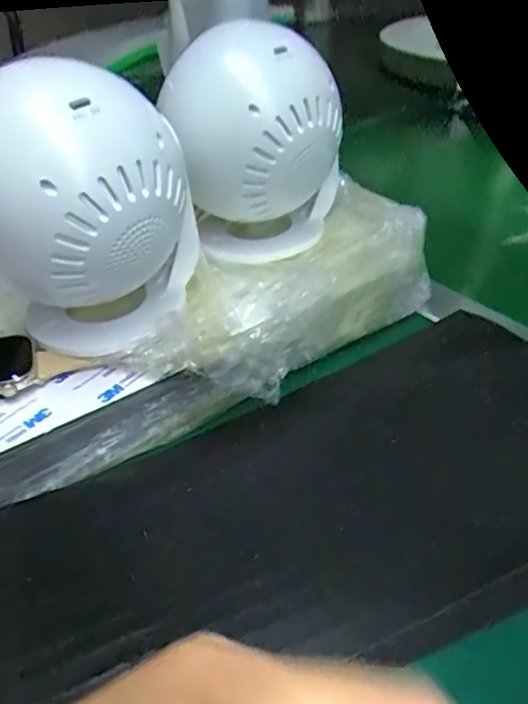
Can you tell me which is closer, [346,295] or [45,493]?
[45,493]

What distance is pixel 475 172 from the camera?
844mm

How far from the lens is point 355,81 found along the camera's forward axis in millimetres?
748

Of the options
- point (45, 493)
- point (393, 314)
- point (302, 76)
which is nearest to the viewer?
point (45, 493)

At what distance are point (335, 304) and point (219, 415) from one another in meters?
0.09

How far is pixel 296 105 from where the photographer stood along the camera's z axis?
0.29 m

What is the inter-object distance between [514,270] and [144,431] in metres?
0.77

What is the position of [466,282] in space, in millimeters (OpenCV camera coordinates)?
(329, -112, 917)

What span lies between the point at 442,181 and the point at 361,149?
0.14m

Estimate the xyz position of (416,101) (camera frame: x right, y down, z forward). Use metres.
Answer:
(0.216, -0.355, 0.802)

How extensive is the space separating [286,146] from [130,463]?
0.18 m

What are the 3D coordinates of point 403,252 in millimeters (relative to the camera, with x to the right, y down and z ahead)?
(83, -59, 337)

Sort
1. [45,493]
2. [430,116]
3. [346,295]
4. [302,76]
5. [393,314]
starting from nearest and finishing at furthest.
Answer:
[45,493] < [302,76] < [346,295] < [393,314] < [430,116]

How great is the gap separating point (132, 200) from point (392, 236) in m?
0.16

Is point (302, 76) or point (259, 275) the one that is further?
point (259, 275)

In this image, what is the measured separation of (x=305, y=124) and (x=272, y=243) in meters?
0.09

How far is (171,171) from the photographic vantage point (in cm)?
24.9

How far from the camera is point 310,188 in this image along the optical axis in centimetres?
34.2

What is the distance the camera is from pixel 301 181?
328 millimetres

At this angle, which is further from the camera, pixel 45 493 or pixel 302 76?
pixel 302 76

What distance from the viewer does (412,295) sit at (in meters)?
0.37

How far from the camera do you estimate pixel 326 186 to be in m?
0.37

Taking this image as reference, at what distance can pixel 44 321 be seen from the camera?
0.30m
